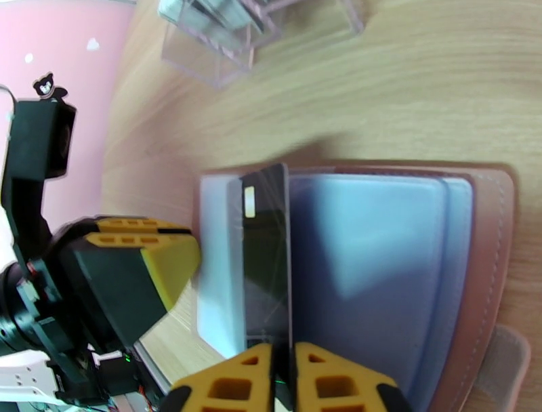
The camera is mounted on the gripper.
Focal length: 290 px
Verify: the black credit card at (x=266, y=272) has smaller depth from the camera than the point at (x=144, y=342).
Yes.

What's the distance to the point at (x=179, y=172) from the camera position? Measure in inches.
7.6

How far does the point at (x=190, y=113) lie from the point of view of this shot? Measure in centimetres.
18.1

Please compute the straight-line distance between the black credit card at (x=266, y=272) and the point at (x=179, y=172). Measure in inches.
5.0

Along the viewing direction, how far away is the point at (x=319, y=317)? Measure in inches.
3.8

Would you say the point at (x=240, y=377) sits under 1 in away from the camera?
No.

